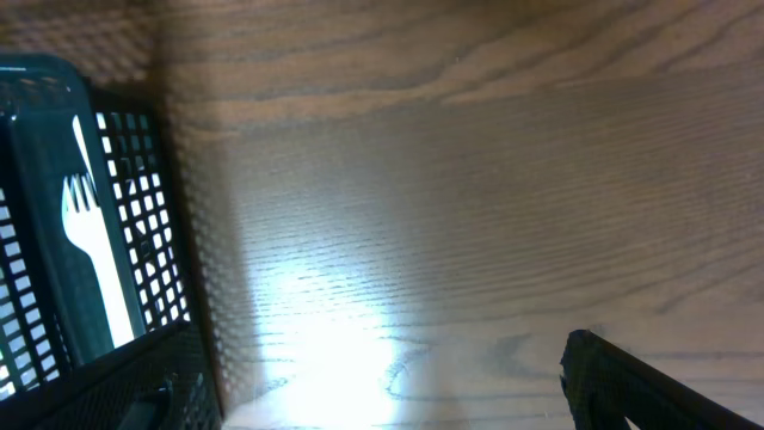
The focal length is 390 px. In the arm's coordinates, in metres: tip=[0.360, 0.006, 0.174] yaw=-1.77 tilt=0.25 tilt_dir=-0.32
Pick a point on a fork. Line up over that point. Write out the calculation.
Fork: pixel (80, 209)
Going straight down, the gripper lands at: (372, 215)
Offset right in the picture ≈ -0.200 m
Offset up in the picture ≈ 0.006 m
Picture right, in the arm's axes = (cos(yaw), sin(yaw)) = (cos(-1.77), sin(-1.77)) = (-0.198, -0.980)
Picture up, in the arm's axes = (-sin(yaw), cos(yaw)) = (0.980, -0.198)
Move = offset right · picture right + offset up · picture up = -0.200 · (-0.198, -0.980) + 0.006 · (0.980, -0.198) = (0.045, 0.195) m
Target = tip + move = (0.360, 0.006) + (0.045, 0.195) = (0.405, 0.201) m
Length of the move = √(0.045² + 0.195²) = 0.200 m
Lined up already (within 0.02 m)? 0.200 ≥ 0.02, so no
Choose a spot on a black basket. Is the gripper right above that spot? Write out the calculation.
Black basket: pixel (54, 332)
Going straight down, the gripper lands at: (372, 215)
Offset right in the picture ≈ -0.230 m
Offset up in the picture ≈ -0.084 m
Picture right, in the arm's axes = (cos(yaw), sin(yaw)) = (cos(-1.77), sin(-1.77)) = (-0.198, -0.980)
Picture up, in the arm's axes = (-sin(yaw), cos(yaw)) = (0.980, -0.198)
Move = offset right · picture right + offset up · picture up = -0.230 · (-0.198, -0.980) + (-0.084) · (0.980, -0.198) = (-0.037, 0.242) m
Target = tip + move = (0.360, 0.006) + (-0.037, 0.242) = (0.323, 0.248) m
Length of the move = √((-0.037)² + 0.242²) = 0.245 m
Lined up (within 0.02 m)? 0.245 ≥ 0.02, so no
